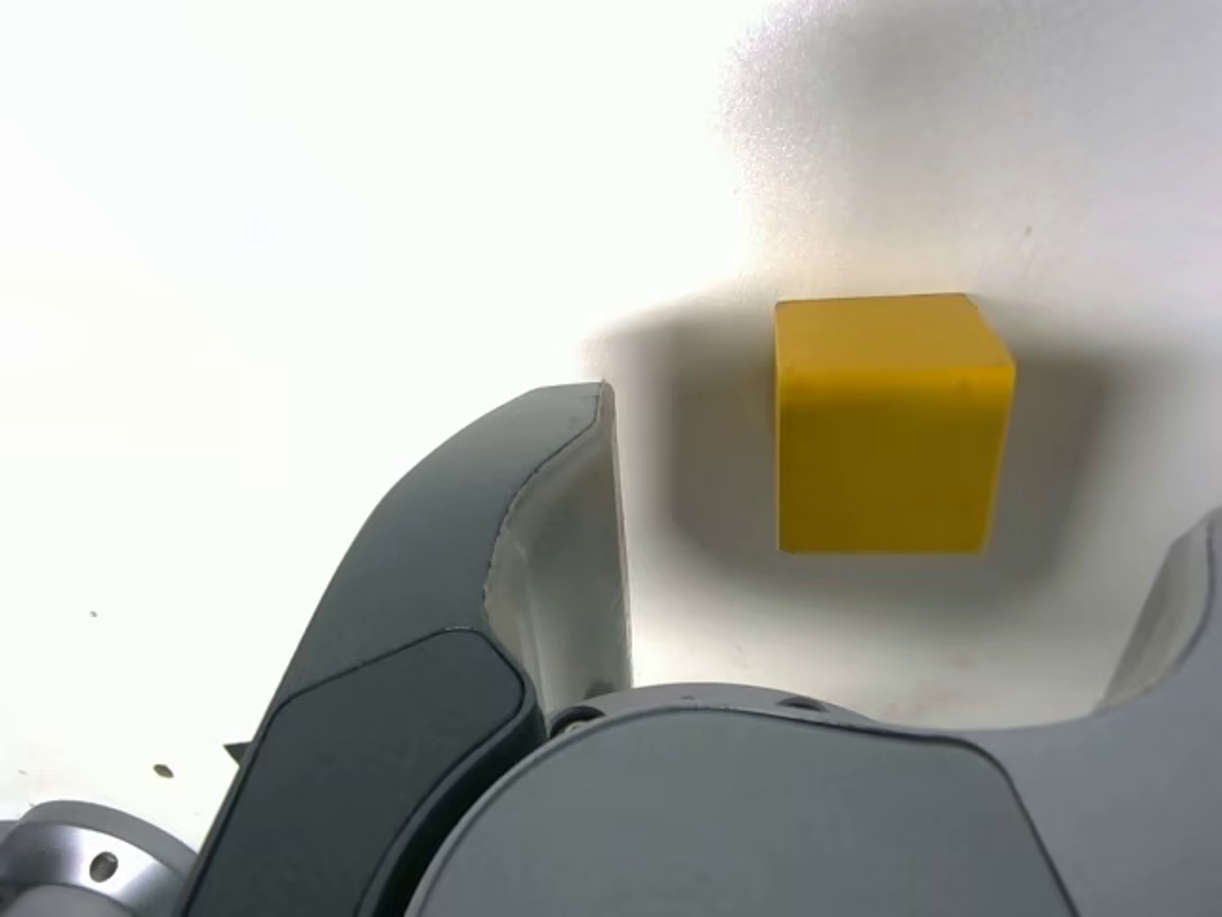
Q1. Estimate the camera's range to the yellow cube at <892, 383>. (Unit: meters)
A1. Around 0.129 m.

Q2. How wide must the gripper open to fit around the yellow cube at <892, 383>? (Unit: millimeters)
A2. Around 39 mm.

